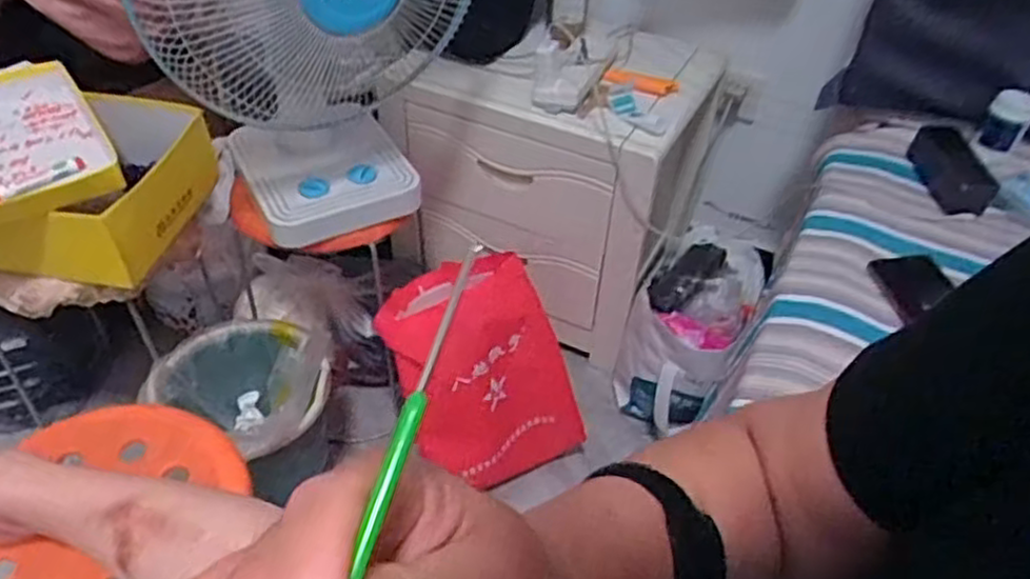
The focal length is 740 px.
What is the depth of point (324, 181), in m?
1.021
